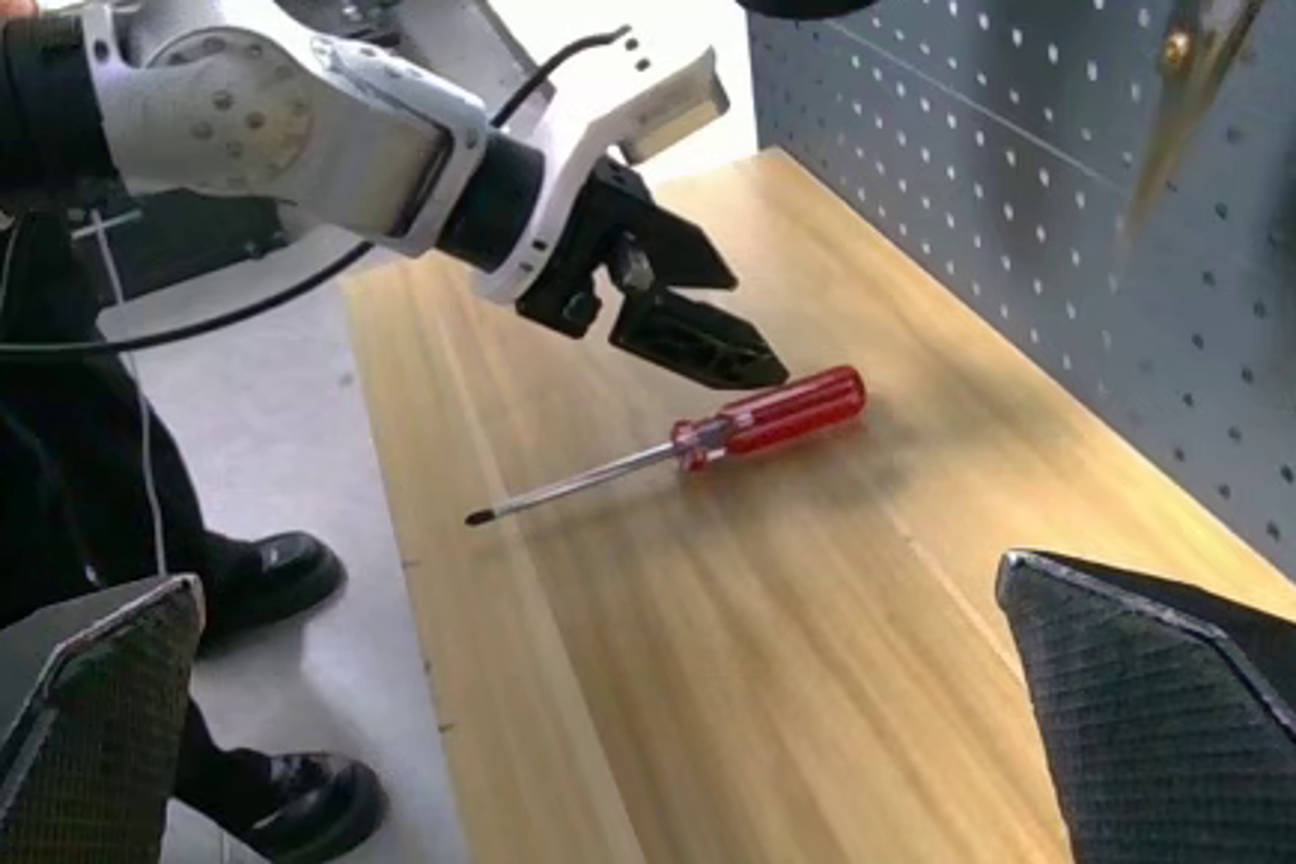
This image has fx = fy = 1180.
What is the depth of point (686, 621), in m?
0.428
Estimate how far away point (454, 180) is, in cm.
40.2
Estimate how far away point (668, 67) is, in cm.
40.5
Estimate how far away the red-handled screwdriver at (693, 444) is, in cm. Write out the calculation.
Physical size ~ 17.6 cm
Endpoints: (466, 523), (863, 386)
Size in the image = sqrt((863 - 466)**2 + (523 - 386)**2) = 420 px
Distance from the camera = focal length * physical size / size in the image = 1180 * 17.6 / 420 = 49.4 cm
